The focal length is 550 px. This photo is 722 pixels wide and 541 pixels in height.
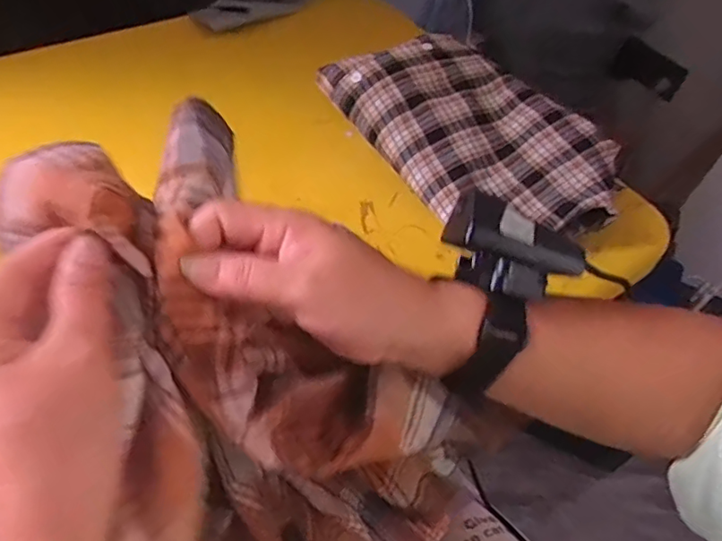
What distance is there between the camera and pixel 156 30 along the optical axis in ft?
2.21

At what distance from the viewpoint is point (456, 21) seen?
95.4 cm

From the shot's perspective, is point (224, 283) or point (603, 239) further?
point (603, 239)

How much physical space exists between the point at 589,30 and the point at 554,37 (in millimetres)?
92

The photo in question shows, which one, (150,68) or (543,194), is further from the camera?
(150,68)

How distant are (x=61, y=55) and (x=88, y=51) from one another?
30 millimetres

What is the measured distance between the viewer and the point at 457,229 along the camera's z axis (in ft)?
0.92

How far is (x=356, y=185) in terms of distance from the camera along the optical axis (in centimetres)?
56.0

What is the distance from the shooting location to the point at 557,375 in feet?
0.96

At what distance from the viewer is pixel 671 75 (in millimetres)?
1194

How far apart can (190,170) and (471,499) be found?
1.560ft

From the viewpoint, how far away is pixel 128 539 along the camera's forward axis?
0.842 feet

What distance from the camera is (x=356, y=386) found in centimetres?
31.8

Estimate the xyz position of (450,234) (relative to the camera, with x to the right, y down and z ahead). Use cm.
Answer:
(4.6, -1.9, 28.5)

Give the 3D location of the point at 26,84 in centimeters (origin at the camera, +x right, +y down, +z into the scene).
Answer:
(-38.8, -21.6, 63.8)

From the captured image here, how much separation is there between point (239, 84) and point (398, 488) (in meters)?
0.56

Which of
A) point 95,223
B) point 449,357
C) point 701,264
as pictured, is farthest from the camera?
point 701,264

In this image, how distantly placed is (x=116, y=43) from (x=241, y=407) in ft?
1.94

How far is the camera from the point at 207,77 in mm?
716

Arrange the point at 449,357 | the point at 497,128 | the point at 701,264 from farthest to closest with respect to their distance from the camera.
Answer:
the point at 701,264
the point at 497,128
the point at 449,357

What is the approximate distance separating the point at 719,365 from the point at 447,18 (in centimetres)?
80.0

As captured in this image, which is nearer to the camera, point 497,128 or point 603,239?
point 603,239

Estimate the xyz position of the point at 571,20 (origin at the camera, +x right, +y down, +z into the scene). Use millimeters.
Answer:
(466, -553, 1214)
